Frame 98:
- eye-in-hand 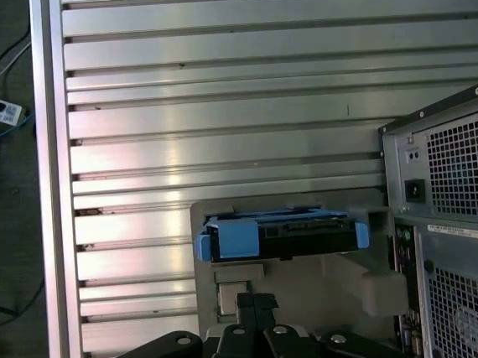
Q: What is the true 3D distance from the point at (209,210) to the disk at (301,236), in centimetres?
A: That's roughly 16.5 centimetres.
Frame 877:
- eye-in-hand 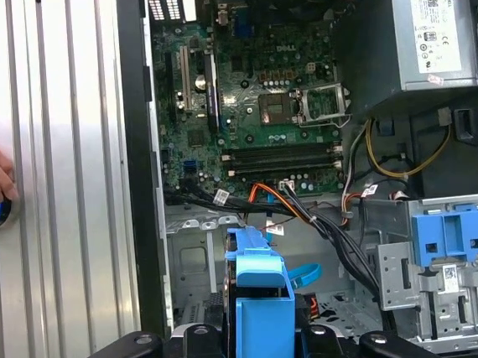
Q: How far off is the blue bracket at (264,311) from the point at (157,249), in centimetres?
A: That's roughly 18.3 centimetres.
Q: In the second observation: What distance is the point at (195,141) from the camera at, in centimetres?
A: It's roughly 44.2 centimetres from the lens.
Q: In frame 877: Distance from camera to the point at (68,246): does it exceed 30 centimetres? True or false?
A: true
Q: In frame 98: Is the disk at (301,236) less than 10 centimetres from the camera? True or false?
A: false
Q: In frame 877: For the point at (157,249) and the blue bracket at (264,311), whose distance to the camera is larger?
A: It would be the point at (157,249).
